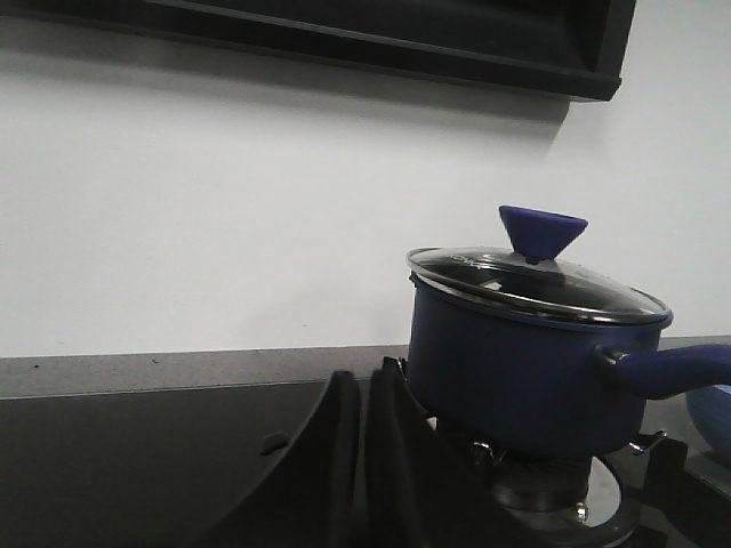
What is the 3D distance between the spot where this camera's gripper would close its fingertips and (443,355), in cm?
23.8

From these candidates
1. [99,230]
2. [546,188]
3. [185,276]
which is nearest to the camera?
[99,230]

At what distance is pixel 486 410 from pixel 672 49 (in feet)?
1.948

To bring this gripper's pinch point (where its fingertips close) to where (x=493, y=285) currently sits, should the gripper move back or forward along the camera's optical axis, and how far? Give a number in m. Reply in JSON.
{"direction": "forward", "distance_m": 0.207}

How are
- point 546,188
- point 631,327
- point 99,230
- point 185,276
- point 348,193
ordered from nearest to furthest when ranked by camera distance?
1. point 631,327
2. point 99,230
3. point 185,276
4. point 348,193
5. point 546,188

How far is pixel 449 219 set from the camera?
0.654 meters

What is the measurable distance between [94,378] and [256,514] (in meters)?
0.508

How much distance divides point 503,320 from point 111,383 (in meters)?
0.365

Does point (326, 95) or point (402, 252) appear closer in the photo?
point (326, 95)

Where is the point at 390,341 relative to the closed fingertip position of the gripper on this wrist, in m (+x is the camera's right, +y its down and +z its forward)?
(0.029, 0.074, 0.550)

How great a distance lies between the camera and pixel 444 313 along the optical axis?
0.342 meters

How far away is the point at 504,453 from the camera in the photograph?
13.18 inches

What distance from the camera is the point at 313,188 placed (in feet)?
1.939

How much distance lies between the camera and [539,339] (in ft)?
1.008

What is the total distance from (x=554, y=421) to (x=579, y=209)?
0.452m

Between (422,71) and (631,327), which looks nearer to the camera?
(631,327)

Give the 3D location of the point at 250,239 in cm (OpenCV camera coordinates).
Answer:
(-11.9, -1.3, 58.1)

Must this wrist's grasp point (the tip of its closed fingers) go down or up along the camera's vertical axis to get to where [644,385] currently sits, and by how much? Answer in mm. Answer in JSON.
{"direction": "down", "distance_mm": 33}

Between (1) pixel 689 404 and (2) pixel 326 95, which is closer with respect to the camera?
(1) pixel 689 404

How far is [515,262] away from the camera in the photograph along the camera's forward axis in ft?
1.206

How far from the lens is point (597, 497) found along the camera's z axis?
0.375 metres

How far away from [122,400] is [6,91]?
277mm

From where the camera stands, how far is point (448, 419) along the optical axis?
35.2cm

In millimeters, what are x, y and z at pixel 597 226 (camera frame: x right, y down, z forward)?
(298, -32, 728)

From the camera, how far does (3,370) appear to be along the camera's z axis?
50.6 centimetres

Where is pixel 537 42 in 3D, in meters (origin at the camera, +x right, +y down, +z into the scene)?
(0.179, -0.217, 0.591)
